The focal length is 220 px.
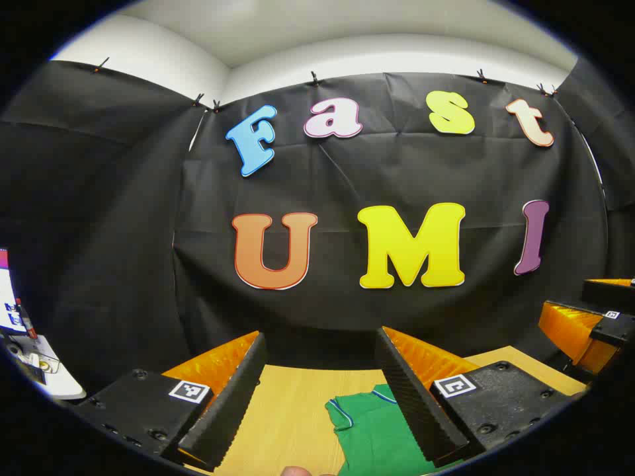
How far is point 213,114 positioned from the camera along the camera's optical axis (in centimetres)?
68.1

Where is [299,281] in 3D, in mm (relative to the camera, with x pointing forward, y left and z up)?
(612, 54, -148)

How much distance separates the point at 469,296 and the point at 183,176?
1.096 meters

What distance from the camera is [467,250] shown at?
0.517 meters

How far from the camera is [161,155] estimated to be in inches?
23.14

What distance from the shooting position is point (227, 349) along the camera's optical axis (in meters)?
0.106

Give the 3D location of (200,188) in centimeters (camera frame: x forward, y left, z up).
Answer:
(65.7, 41.6, 20.2)

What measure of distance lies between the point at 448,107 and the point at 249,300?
3.457 feet

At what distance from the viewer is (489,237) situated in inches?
19.56

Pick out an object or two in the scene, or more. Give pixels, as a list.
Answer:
- counter (291,410)

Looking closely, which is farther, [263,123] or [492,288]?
[263,123]

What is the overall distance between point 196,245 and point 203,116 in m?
0.645

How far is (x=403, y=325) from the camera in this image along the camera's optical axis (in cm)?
54.3

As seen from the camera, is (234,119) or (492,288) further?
(234,119)

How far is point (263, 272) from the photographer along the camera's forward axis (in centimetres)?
62.5

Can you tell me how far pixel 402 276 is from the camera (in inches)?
21.93

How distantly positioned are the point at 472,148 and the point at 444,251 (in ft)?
1.393
